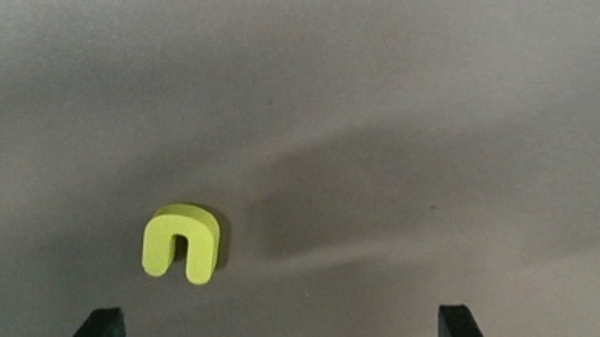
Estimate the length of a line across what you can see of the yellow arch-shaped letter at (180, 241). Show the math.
Real size ≈ 2.4 cm
Edge pixels: (145, 235), (218, 249)
Size in pixels = √((218 − 145)² + (249 − 235)²) = 74 px
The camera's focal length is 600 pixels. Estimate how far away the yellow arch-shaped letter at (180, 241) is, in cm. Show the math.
Depth = focal length × real size ÷ size in pixels = 600 × 2.4 ÷ 74 = 19.5 cm
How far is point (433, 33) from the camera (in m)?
0.174
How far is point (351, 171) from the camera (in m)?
0.189
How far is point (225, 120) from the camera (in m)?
0.187
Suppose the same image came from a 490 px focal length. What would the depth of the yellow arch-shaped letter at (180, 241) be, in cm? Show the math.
Depth = focal length × real size ÷ size in pixels = 490 × 2.4 ÷ 74 = 15.9 cm
